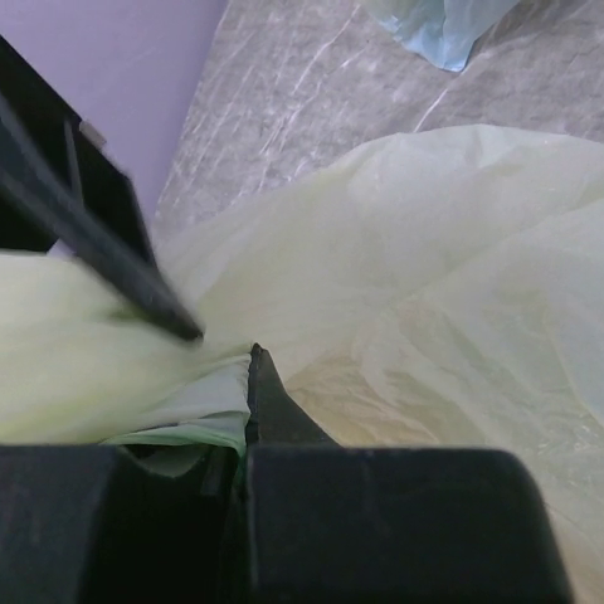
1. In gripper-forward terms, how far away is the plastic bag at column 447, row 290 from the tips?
around 6.5 cm
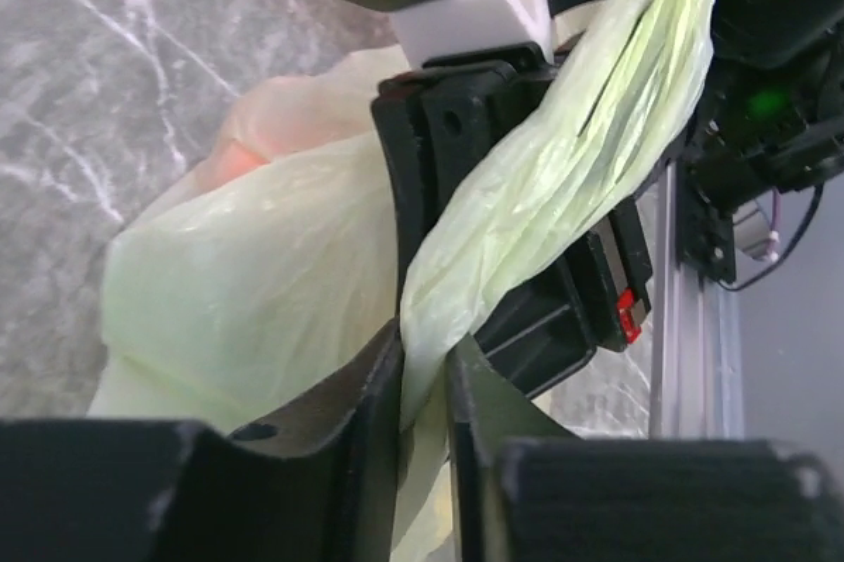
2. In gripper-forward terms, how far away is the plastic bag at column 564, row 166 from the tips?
around 1.9 cm
